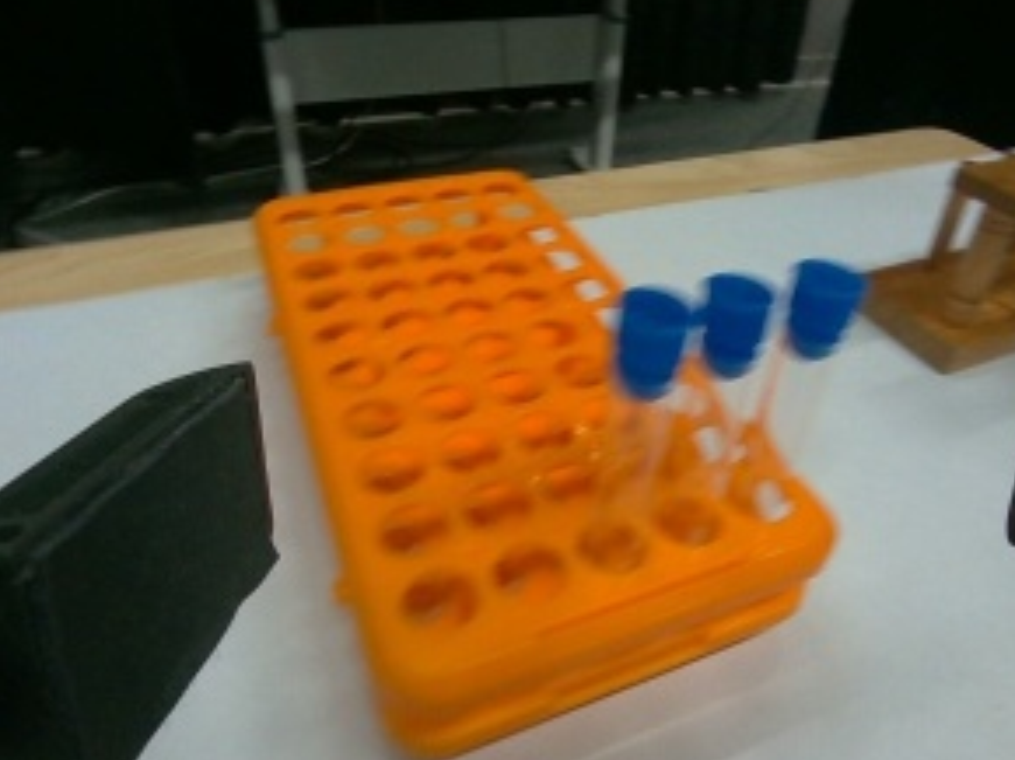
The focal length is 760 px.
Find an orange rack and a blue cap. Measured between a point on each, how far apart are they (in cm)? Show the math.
Orange rack: at (526, 597), depth ≈ 18.2 cm
Blue cap: at (652, 309), depth ≈ 15.0 cm
Offset in the image plane ≈ 7.2 cm
Depth offset = 18.2 - 15.0 = 3.2 cm
Total distance = √(offset in the image plane² + depth offset²) = √(7.2² + 3.2²) = 7.9 cm
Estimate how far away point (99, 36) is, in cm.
143.8
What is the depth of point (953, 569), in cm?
25.4
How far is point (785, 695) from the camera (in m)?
0.215
